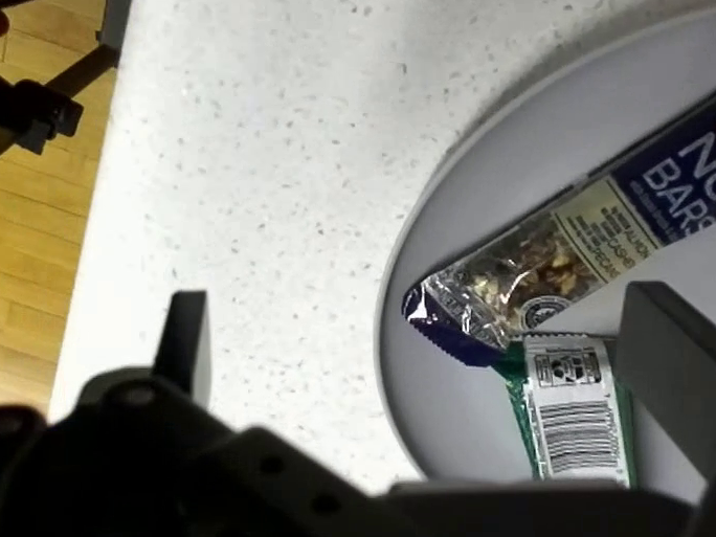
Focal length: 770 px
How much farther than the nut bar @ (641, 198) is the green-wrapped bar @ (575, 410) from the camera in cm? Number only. 6
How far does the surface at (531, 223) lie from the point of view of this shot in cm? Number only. 29
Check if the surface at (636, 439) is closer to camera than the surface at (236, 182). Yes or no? no
